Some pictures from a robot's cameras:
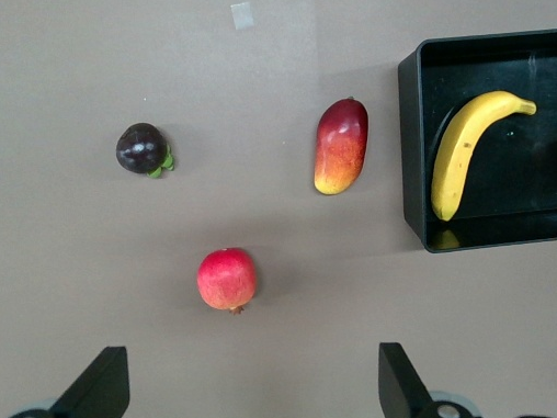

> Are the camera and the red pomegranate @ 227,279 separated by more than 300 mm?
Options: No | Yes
Yes
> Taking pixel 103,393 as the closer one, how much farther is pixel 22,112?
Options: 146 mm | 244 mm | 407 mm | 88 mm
407 mm
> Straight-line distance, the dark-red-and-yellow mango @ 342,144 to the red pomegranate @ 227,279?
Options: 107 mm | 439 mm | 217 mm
217 mm
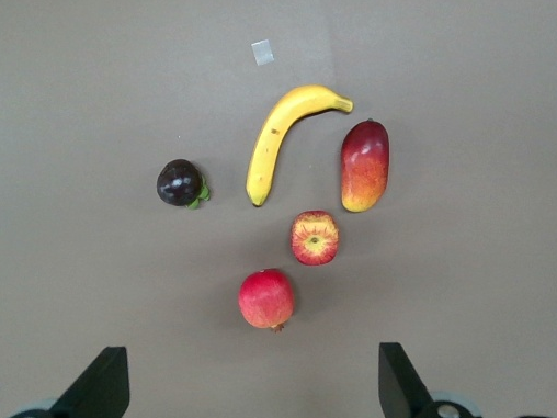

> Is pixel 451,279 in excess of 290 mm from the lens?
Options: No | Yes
Yes
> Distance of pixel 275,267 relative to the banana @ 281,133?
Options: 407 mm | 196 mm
196 mm
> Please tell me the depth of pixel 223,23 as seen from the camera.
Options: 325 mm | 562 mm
562 mm
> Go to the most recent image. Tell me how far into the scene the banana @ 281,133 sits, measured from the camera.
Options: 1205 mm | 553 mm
553 mm
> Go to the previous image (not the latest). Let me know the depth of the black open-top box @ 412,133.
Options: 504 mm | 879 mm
504 mm
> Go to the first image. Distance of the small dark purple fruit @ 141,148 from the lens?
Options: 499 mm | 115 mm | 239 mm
499 mm
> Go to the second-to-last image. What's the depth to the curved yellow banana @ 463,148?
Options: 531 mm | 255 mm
531 mm
